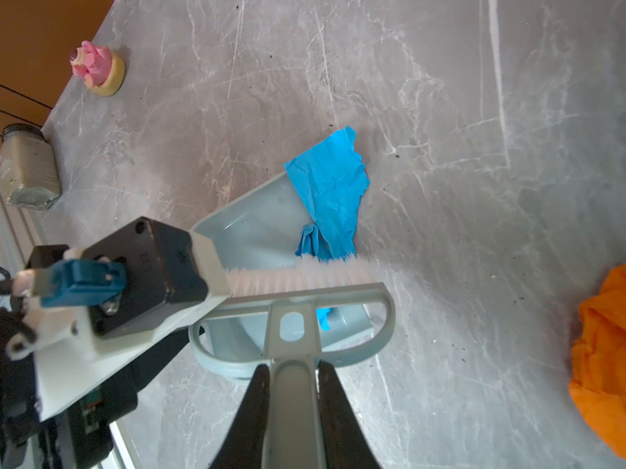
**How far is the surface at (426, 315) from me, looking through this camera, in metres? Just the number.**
0.182

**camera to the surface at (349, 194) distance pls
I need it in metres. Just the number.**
0.200

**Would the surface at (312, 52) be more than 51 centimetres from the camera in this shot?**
Nope.

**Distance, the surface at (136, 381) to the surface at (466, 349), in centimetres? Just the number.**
19.2

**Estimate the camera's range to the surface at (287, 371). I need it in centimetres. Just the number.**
8.7

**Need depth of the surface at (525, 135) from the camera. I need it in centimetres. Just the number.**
17.4

